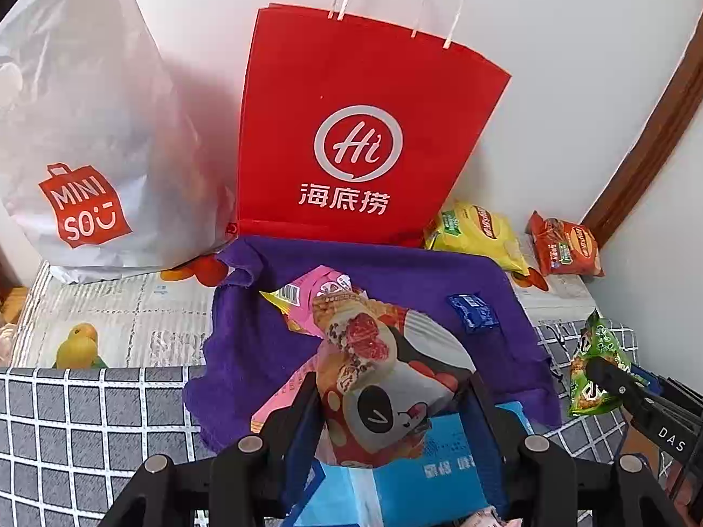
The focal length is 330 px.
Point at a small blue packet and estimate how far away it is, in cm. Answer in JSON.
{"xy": [477, 317], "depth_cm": 38.3}
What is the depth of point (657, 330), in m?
0.517
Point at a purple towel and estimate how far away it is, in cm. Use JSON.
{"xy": [252, 353], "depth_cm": 27.1}
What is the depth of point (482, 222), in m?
0.478
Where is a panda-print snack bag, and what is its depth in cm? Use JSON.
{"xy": [390, 368], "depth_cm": 9.3}
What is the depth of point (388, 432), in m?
0.094
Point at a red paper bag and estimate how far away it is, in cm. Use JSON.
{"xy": [363, 117], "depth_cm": 26.5}
